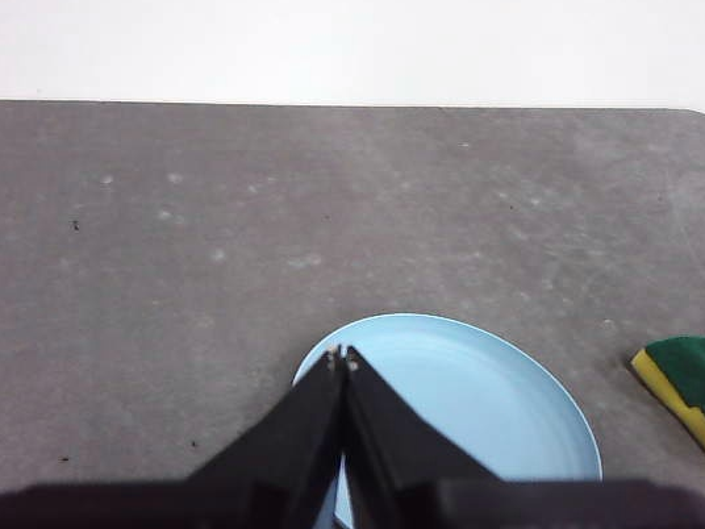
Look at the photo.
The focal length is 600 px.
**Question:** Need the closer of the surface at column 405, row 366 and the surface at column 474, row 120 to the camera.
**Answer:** The surface at column 405, row 366

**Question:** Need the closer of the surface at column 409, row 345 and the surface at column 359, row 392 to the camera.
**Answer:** The surface at column 359, row 392

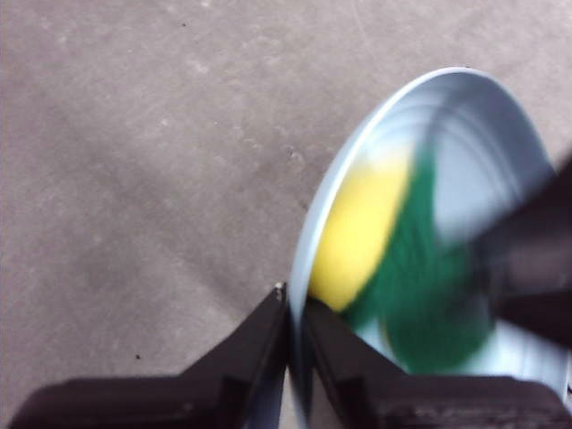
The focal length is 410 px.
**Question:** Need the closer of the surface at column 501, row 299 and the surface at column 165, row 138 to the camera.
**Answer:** The surface at column 501, row 299

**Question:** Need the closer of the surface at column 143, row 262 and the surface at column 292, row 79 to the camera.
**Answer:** The surface at column 143, row 262

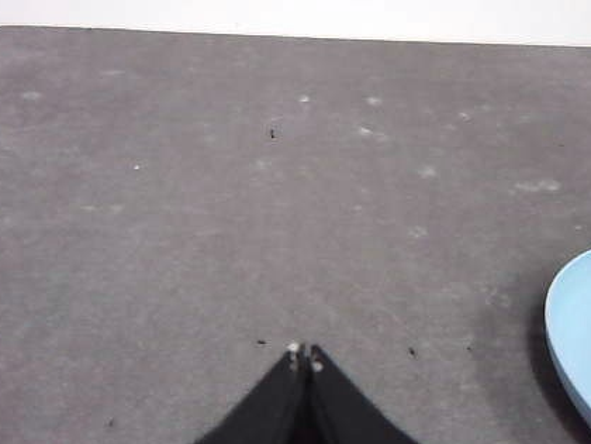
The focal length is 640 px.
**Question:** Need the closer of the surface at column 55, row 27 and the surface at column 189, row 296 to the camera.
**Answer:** The surface at column 189, row 296

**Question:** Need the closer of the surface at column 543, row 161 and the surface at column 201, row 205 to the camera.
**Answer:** The surface at column 201, row 205

